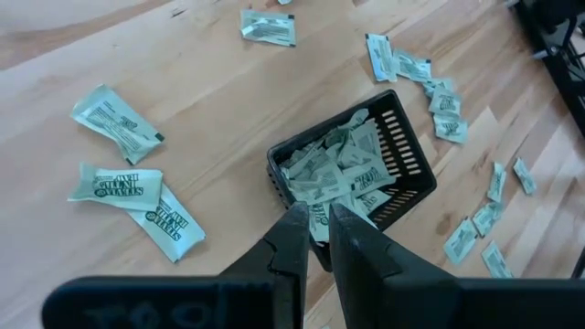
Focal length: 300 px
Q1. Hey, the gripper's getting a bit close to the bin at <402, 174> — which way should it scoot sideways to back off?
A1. left

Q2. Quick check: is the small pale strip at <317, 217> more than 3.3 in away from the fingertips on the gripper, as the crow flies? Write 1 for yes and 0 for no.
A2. 1

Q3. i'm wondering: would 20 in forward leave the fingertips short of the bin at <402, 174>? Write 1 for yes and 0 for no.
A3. 0

